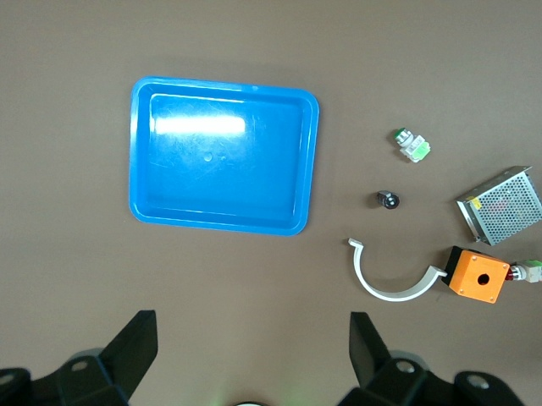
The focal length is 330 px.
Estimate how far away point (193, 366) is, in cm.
69.3
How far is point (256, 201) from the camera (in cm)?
63.1
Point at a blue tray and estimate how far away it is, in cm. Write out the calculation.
Location: (224, 156)
Edge pixels: (130, 147), (314, 164)
Span in the image = √((314 − 130)² + (164 − 147)²) = 185 px
Physical span ≈ 33.4 cm
Depth = focal length × physical span ÷ span in the image = 330 × 33.4 ÷ 185 = 59.6 cm
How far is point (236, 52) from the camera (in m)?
0.58
